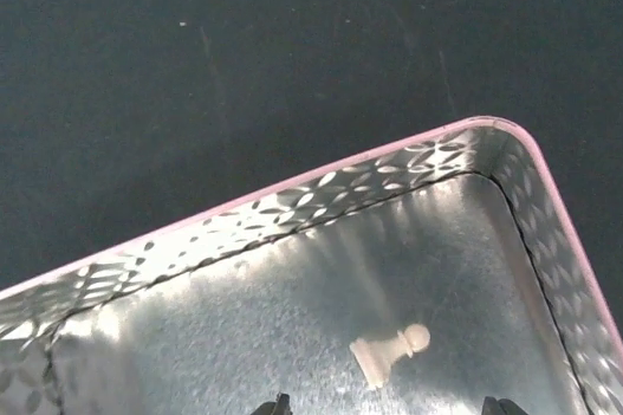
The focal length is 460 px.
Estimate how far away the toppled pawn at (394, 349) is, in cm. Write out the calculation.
Real size ≈ 2.5 cm
Endpoints: (360, 367), (428, 333)
Size in pixels = sqrt((428 - 360)^2 + (367 - 333)^2) = 76 px
Depth = focal length * real size / size in pixels = 460 * 2.5 / 76 = 15.1 cm
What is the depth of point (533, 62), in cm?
16.0
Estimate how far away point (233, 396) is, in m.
0.15
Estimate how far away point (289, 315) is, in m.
0.16
